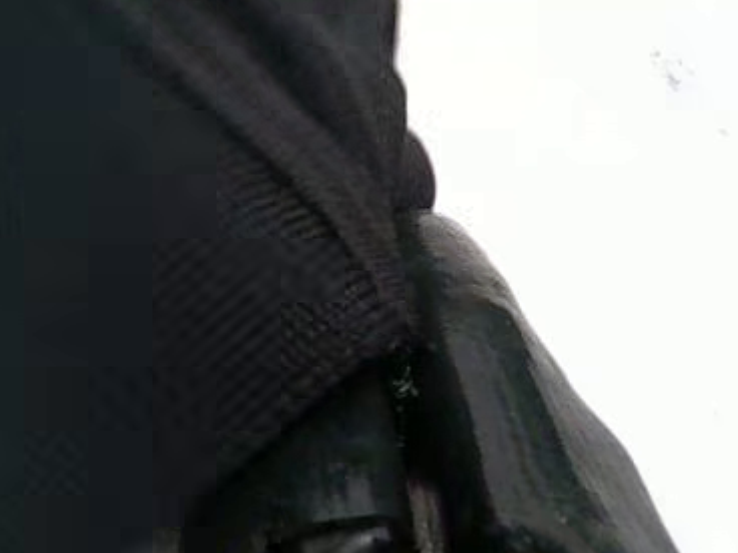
**Report the depth value at pixel x=149, y=51. Use m. Roughly is fine. Format: JSON**
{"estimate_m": 0.06}

**How do pixel x=247, y=113 and pixel x=654, y=9 compare, which is closer to the camera? Format: JSON**
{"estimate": "pixel x=247, y=113"}

**Distance of pixel x=376, y=327 relative to pixel x=672, y=83 (m)? Roughly is fine. Format: JSON**
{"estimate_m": 0.85}

